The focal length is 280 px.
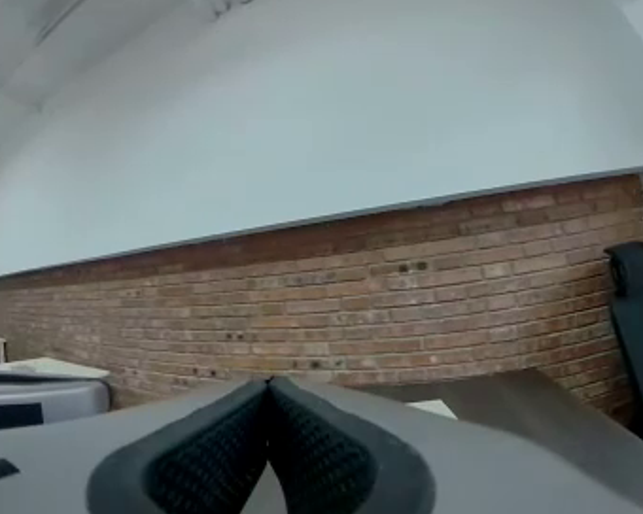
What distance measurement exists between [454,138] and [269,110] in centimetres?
78.8

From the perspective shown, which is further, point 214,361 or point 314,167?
point 214,361

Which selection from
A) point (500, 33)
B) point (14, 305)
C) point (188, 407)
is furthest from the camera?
point (14, 305)

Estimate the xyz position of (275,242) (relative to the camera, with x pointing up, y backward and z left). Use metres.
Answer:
(0.063, -1.265, 0.207)

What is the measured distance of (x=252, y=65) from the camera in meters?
1.222

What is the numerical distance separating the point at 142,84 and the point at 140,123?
1.089ft

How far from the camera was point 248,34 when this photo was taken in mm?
1247

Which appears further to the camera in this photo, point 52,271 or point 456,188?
point 52,271

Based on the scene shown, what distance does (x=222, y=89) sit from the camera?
4.097ft

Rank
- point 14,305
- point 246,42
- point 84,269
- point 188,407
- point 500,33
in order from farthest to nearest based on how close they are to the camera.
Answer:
1. point 14,305
2. point 84,269
3. point 246,42
4. point 500,33
5. point 188,407

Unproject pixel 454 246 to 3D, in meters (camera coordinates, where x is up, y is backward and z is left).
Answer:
(0.036, -1.094, -0.523)

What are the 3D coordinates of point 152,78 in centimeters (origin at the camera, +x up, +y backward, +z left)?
(113.0, -139.5, 103.8)

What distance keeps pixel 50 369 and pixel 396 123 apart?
88.18 inches

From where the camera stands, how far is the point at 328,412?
0.290ft

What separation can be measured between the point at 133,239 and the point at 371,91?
53.72 inches

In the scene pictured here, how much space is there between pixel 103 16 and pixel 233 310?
91.58 inches

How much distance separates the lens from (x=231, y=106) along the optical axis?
4.017 feet

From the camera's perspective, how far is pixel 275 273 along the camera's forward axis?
125.4 cm

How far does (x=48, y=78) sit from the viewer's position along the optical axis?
159.1 cm

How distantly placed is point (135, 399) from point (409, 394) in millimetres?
1492

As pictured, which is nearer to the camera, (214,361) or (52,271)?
(214,361)

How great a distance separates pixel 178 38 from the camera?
1377 millimetres

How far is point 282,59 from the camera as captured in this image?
3.879ft
